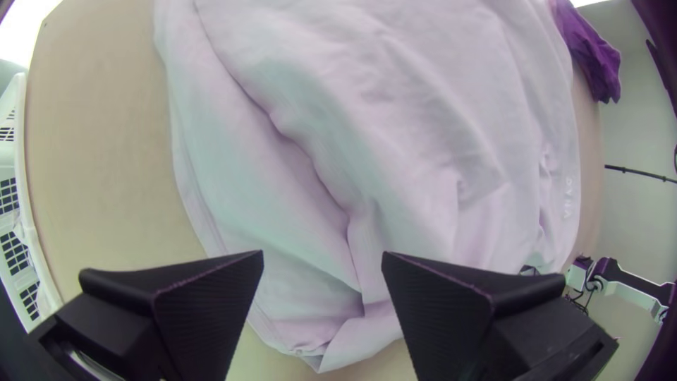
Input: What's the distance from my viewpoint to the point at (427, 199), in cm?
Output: 17.0 centimeters
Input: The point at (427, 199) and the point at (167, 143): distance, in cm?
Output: 20.7 centimeters
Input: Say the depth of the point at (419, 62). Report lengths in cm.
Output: 17.9 centimeters
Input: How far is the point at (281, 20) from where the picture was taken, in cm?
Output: 15.8 centimeters
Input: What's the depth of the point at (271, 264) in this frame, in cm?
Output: 19.4 centimeters
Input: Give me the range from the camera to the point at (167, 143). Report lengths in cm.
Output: 16.4 centimeters
